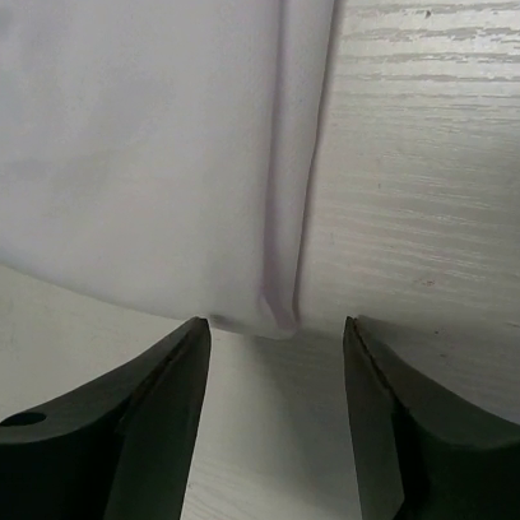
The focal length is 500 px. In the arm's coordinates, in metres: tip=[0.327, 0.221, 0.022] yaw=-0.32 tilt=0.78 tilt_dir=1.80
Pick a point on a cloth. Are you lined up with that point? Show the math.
Cloth: at (102, 122)
Going straight down, the gripper lands at: (291, 322)
Error right in the image: about -0.069 m
Error up in the image: about 0.061 m
Image right, in the arm's axes = (cos(yaw), sin(yaw)) = (cos(-0.32), sin(-0.32)) = (0.949, -0.315)
Image up, in the arm's axes = (-sin(yaw), cos(yaw)) = (0.315, 0.949)
Move = error right * image right + error up * image up = -0.069 * (0.949, -0.315) + 0.061 * (0.315, 0.949) = (-0.046, 0.080) m
Goal = tip + move = (0.327, 0.221) + (-0.046, 0.080) = (0.281, 0.301) m
Length of the move = sqrt((-0.046)^2 + 0.080^2) = 0.092 m
Lined up (within 0.02 m)? 0.092 >= 0.02, so no
